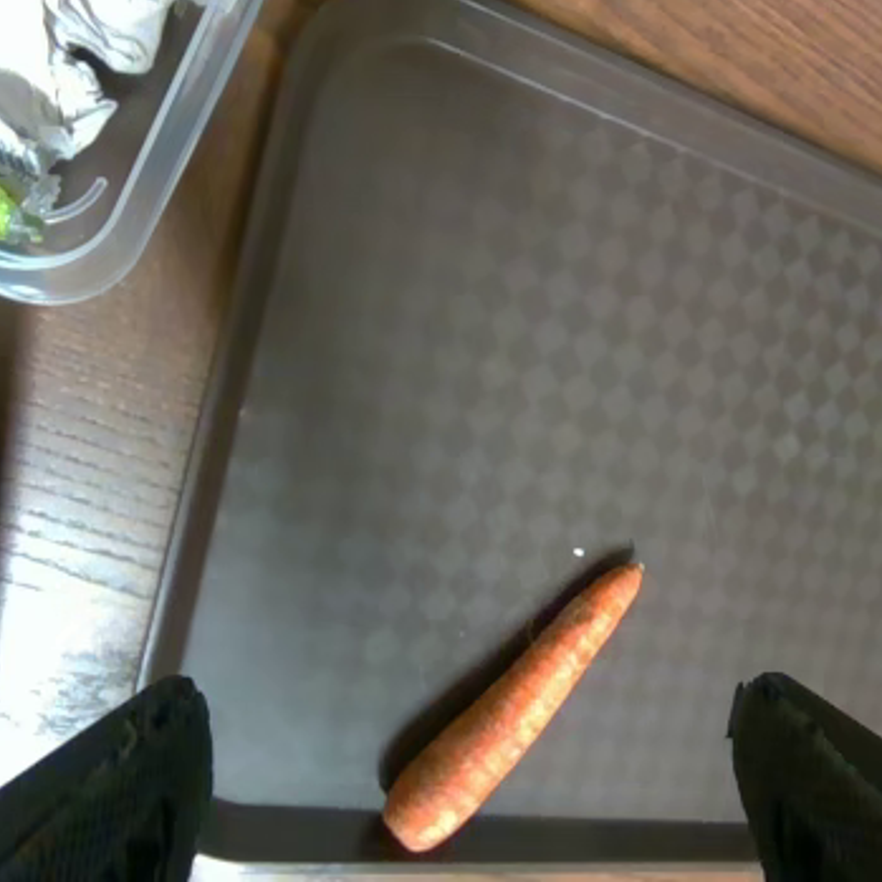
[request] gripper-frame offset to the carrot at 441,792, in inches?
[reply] Left by 0.3 in; down by 6.6 in; forward by 5.1 in.
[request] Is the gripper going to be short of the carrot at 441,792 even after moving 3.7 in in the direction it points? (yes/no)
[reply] Yes.
